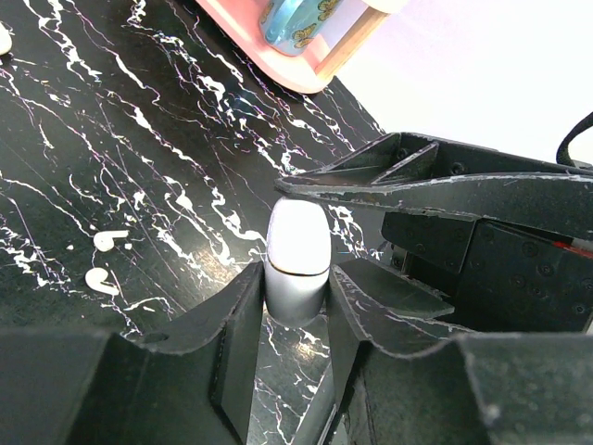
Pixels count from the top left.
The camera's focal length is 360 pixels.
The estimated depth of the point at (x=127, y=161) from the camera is 38.4 centimeters.
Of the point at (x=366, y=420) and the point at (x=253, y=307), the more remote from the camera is the point at (x=253, y=307).
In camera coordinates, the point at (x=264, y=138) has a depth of 51.2 centimeters.
